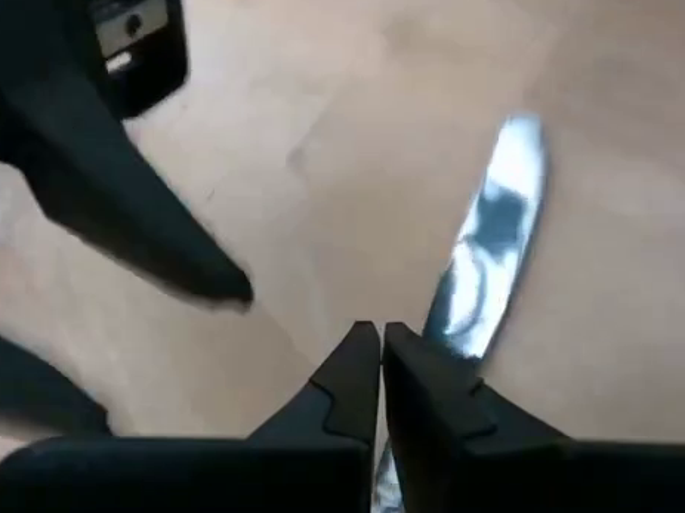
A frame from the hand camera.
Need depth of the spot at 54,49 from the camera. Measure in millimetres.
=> Approximately 100 millimetres.
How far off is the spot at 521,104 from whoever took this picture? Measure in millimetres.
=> Approximately 150 millimetres.
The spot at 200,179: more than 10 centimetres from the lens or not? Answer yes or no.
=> Yes.
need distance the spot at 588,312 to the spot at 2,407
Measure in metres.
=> Approximately 0.130 metres.
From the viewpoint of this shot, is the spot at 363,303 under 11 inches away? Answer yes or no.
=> Yes.
